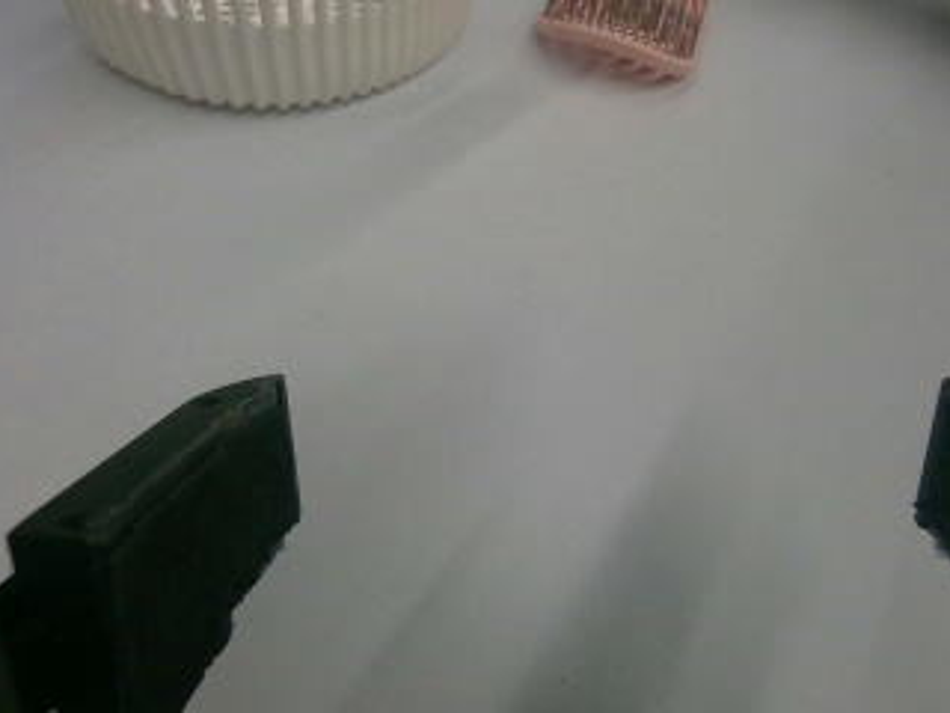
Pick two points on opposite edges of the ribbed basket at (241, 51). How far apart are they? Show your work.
True size ~ 11.4 cm
Opposite edges: (99, 54), (440, 54)
Size in the image = 440 - 99 = 341 px
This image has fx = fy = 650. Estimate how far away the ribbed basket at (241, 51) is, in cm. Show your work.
Distance from the camera = focal length * true size / size in the image = 650 * 11.4 / 341 = 21.7 cm
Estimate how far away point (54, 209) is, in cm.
18.0
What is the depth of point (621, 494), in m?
0.157
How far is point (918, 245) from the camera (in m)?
0.241
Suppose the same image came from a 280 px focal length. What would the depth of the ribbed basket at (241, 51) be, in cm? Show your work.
Distance from the camera = focal length * true size / size in the image = 280 * 11.4 / 341 = 9.4 cm
